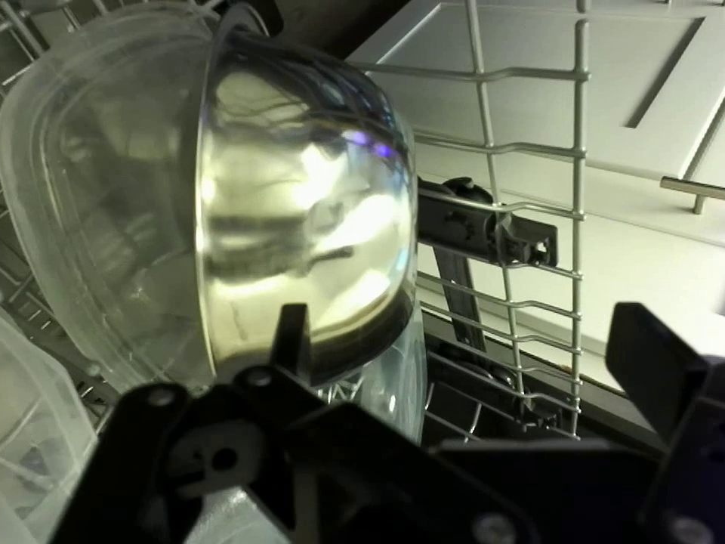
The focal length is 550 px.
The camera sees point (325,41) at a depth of 1032 millimeters.
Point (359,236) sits 230 millimeters from the camera.
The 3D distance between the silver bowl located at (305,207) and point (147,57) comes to 80 millimeters.
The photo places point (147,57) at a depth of 206 millimeters.
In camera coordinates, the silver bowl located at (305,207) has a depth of 214 millimeters.
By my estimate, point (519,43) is 878 millimeters from the camera.
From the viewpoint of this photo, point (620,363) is 154 millimeters away.
